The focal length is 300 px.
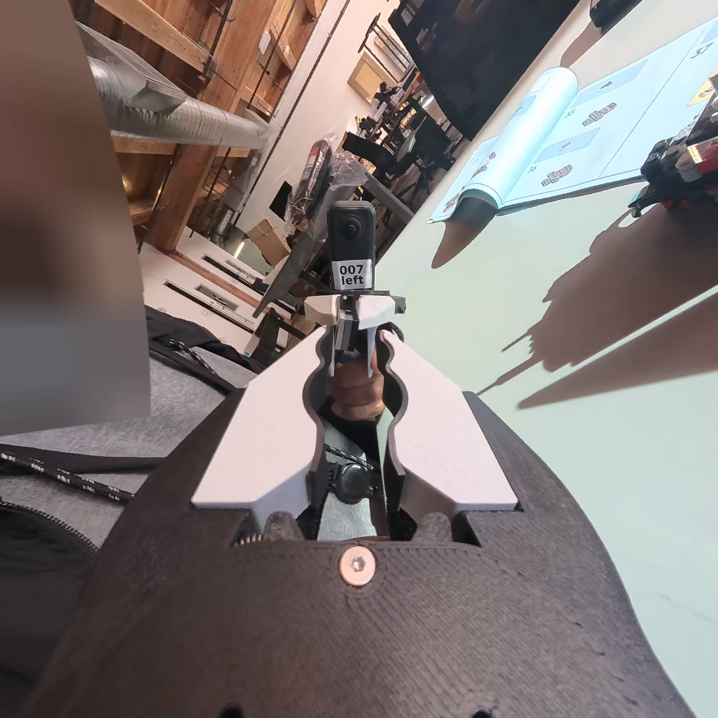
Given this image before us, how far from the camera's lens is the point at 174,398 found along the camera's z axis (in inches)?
9.80

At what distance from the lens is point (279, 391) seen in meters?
0.09

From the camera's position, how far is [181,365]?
276 mm

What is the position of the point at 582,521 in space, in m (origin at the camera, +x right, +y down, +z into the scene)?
(0.046, 0.033, 0.062)

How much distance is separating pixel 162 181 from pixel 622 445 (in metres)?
6.38

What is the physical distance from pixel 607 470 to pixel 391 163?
3653 mm

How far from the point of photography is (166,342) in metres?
0.30

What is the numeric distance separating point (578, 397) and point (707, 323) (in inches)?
2.24

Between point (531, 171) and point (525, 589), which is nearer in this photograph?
point (525, 589)

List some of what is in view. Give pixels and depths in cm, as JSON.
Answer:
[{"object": "partly built lego model", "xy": [680, 167], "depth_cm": 13.9}, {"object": "open instruction booklet", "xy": [563, 128], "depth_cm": 28.4}]

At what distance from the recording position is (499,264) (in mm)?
269

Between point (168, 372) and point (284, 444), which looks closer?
point (284, 444)

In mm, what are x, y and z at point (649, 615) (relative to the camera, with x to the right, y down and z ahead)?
(99, 88, 103)

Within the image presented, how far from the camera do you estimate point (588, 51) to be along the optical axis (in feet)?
1.06

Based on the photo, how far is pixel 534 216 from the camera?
26.0 centimetres

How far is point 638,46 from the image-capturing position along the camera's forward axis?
0.846 feet

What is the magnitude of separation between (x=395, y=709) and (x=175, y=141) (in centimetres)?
448.0

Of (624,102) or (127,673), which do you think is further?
(624,102)
